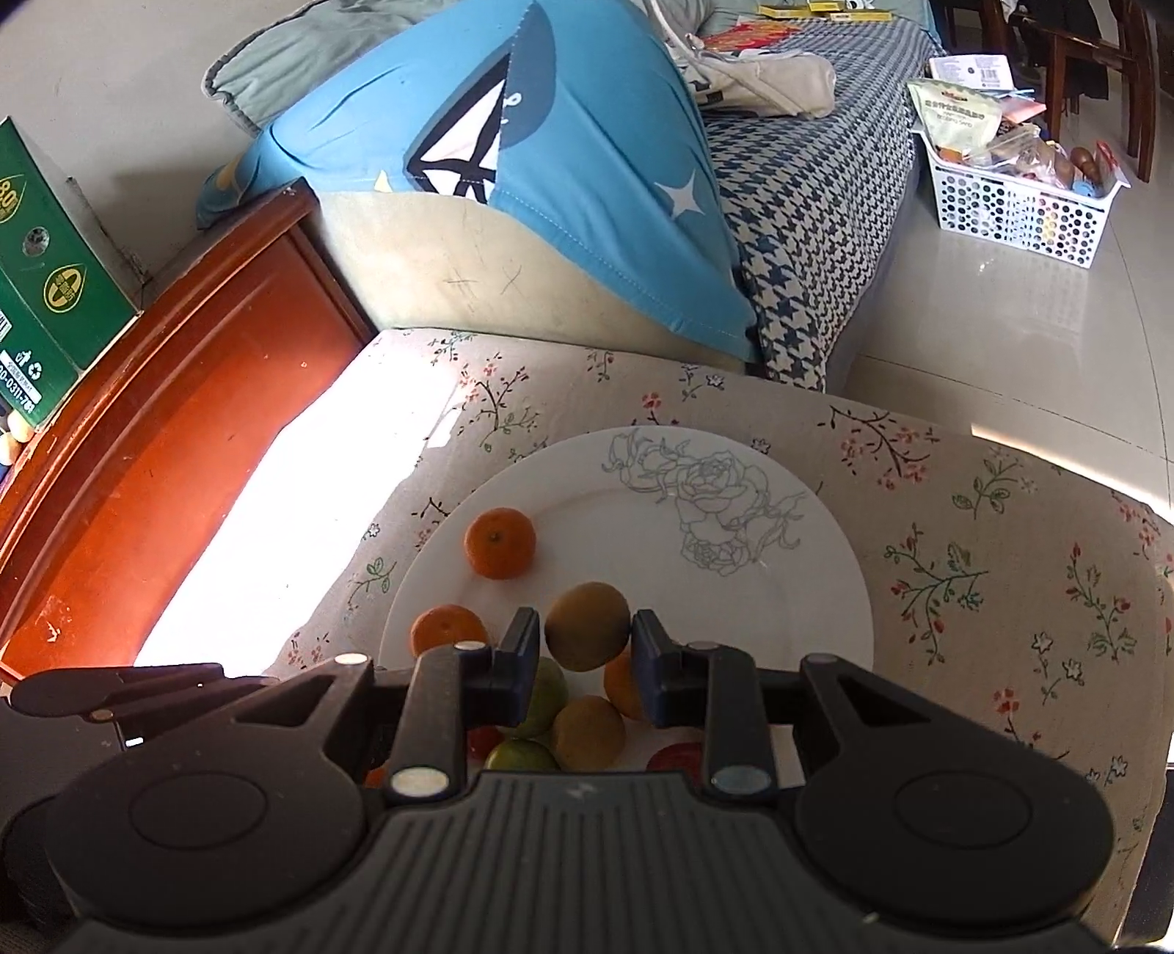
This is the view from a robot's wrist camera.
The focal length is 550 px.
[request] To carry the red tomato at [682, 756] over to the orange at [499, 541], should the arm head toward the right side of the frame?
[reply] No
[request] Does the red tomato at [682, 756] sit sideways between the orange at [499, 541] and the image's left edge?
[reply] No
